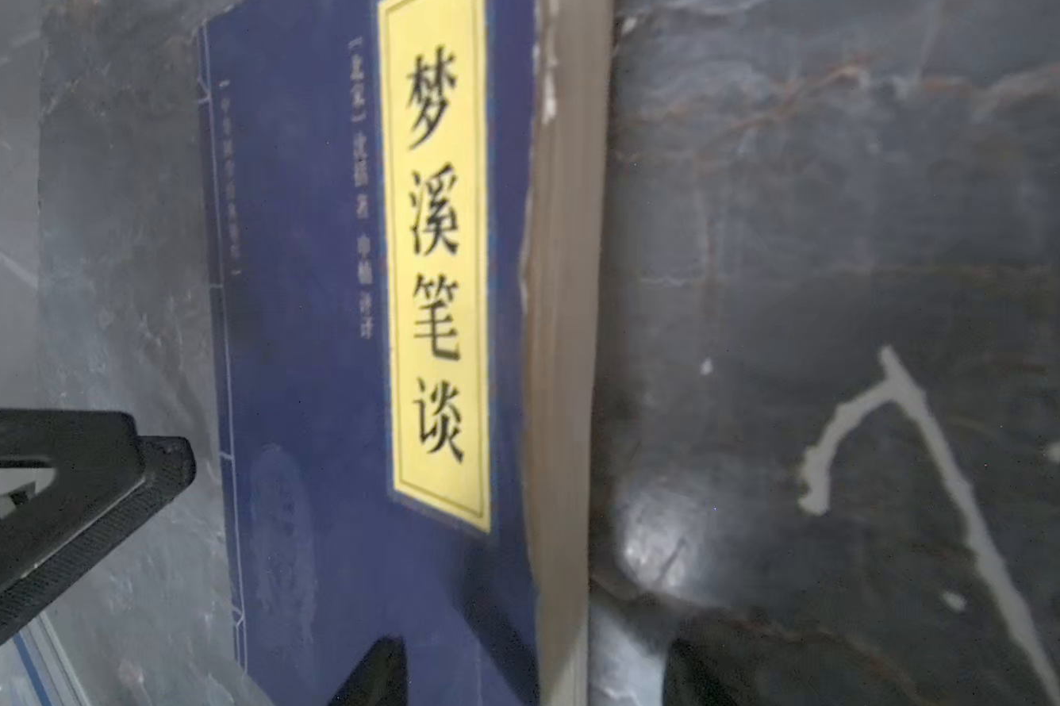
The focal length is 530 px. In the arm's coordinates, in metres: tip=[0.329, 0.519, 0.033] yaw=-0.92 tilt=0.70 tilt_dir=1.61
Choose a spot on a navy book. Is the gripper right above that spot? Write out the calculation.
Navy book: at (367, 72)
Spot straight below the gripper: (531, 659)
Offset right in the image ≈ -0.038 m
Offset up in the image ≈ 0.103 m
Image right, in the arm's axes = (cos(yaw), sin(yaw)) = (cos(-0.92), sin(-0.92)) = (0.606, -0.796)
Image up, in the arm's axes = (-sin(yaw), cos(yaw)) = (0.796, 0.606)
Move = offset right · image right + offset up · image up = -0.038 · (0.606, -0.796) + 0.103 · (0.796, 0.606) = (0.059, 0.093) m
Target = tip + move = (0.329, 0.519) + (0.059, 0.093) = (0.388, 0.612) m
Distance to move = √(0.059² + 0.093²) = 0.110 m
Lined up (within 0.02 m)? 0.110 ≥ 0.02, so no
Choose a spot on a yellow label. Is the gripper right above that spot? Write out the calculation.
Yellow label: at (431, 16)
Spot straight below the gripper: (531, 659)
Offset right in the image ≈ -0.018 m
Offset up in the image ≈ 0.107 m
Image right, in the arm's axes = (cos(yaw), sin(yaw)) = (cos(-0.92), sin(-0.92)) = (0.606, -0.796)
Image up, in the arm's axes = (-sin(yaw), cos(yaw)) = (0.796, 0.606)
Move = offset right · image right + offset up · image up = -0.018 · (0.606, -0.796) + 0.107 · (0.796, 0.606) = (0.074, 0.079) m
Target = tip + move = (0.329, 0.519) + (0.074, 0.079) = (0.403, 0.598) m
Distance to move = √(0.074² + 0.079²) = 0.108 m
Lined up (within 0.02 m)? 0.108 ≥ 0.02, so no
